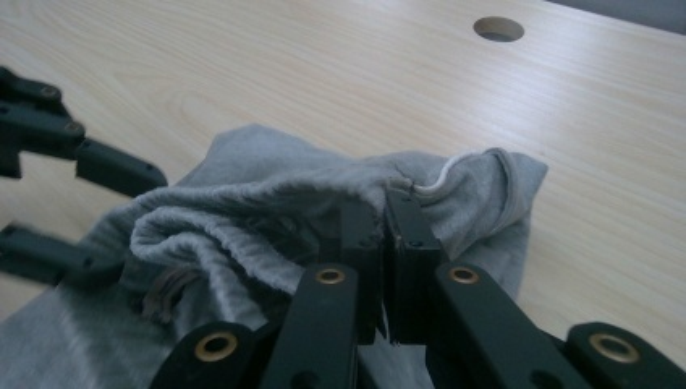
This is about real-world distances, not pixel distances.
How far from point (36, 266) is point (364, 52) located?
0.990 feet

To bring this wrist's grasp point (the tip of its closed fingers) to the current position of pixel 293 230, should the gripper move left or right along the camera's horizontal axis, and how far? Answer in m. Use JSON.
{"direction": "left", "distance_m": 0.032}

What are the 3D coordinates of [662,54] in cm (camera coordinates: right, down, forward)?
(29.8, -13.0, 32.5)

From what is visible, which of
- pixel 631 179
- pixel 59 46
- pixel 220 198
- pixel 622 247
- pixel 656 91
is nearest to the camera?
pixel 220 198

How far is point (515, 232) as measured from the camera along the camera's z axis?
0.201m

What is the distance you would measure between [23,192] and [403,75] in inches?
12.40

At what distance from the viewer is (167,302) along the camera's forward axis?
0.612 ft

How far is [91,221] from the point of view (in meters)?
0.238

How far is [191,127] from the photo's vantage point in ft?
0.949

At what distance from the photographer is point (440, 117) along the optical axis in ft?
0.935

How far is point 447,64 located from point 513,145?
110 millimetres

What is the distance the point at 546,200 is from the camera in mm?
234

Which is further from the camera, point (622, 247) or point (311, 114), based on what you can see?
point (311, 114)

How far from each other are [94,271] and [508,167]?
183mm

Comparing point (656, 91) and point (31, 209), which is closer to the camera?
point (31, 209)

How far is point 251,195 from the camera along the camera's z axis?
16.1cm

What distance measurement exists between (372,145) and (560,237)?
0.139 m

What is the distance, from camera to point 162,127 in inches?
11.45

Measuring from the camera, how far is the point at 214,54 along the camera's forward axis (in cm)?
35.2

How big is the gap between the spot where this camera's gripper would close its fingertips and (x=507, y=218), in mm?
101

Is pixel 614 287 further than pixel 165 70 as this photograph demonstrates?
No

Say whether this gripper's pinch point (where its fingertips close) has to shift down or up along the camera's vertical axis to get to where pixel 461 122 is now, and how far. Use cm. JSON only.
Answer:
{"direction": "up", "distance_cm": 6.4}

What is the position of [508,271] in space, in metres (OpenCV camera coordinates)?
(0.093, 0.043, 0.196)

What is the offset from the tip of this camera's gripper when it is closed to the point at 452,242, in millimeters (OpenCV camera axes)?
(43, 16, 52)

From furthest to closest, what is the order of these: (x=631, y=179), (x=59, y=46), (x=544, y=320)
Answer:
1. (x=59, y=46)
2. (x=631, y=179)
3. (x=544, y=320)

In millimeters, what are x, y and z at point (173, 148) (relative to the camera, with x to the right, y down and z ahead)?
(-133, -36, 276)

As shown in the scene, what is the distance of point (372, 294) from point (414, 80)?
0.271m
